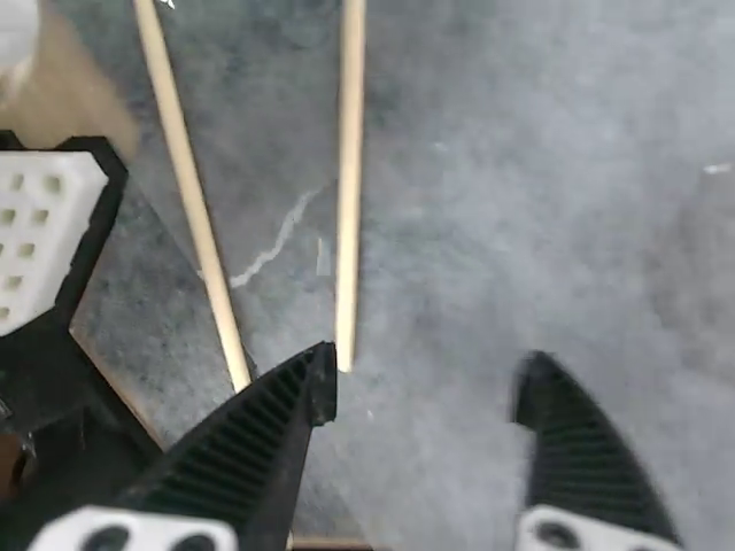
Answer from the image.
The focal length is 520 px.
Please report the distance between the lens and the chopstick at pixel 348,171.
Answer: It's 154mm away.
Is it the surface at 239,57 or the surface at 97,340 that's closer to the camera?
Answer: Pretty sure it's the surface at 239,57.
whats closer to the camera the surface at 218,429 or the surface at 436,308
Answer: Looks like the surface at 218,429.
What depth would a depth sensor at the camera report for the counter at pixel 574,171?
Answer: Roughly 157mm from the viewpoint.
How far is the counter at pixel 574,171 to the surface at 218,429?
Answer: ~123mm
